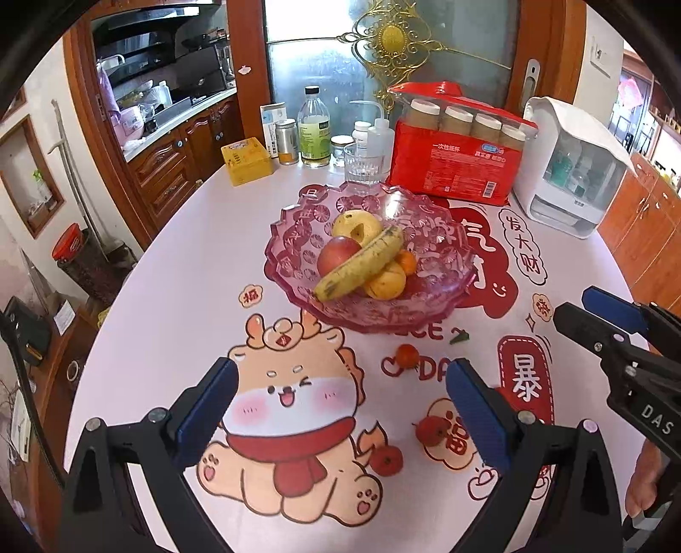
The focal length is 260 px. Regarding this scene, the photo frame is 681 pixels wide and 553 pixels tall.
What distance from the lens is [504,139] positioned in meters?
0.381

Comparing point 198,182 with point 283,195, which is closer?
point 283,195

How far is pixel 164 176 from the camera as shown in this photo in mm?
1129

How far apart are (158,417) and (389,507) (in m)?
0.259

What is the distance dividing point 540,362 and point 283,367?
362 mm

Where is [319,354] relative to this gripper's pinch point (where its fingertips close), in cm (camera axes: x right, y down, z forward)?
(-2.3, 4.5, 18.0)

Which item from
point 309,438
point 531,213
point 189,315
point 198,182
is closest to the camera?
point 309,438

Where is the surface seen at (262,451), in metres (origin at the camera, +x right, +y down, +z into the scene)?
(-0.084, 0.179, 0.238)

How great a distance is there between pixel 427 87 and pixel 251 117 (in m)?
0.466

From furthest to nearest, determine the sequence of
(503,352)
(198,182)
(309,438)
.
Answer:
1. (198,182)
2. (503,352)
3. (309,438)

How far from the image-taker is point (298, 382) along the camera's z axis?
0.289m

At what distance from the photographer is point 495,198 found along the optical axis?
48.5cm

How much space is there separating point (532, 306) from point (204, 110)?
6.376 ft

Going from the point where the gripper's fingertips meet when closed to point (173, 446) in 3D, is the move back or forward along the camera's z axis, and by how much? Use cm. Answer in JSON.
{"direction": "back", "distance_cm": 7.3}

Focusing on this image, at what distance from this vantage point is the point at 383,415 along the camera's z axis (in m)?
0.264

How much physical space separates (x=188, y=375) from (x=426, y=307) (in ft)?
1.018

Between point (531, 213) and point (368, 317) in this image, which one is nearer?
point (368, 317)

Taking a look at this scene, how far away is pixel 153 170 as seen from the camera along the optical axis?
103.2cm

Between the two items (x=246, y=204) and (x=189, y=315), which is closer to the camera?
(x=189, y=315)

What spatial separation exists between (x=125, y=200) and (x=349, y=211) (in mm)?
1140

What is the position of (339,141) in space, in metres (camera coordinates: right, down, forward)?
(0.002, -0.341, 0.540)

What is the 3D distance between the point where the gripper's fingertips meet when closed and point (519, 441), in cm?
9.4

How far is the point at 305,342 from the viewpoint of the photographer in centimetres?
32.0

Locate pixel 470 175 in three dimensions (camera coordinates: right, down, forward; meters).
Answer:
(0.268, -0.230, 0.448)

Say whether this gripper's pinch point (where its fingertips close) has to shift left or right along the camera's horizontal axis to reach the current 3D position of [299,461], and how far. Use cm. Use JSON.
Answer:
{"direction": "left", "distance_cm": 4.1}

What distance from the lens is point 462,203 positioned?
0.504 m

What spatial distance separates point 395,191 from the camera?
0.407 m
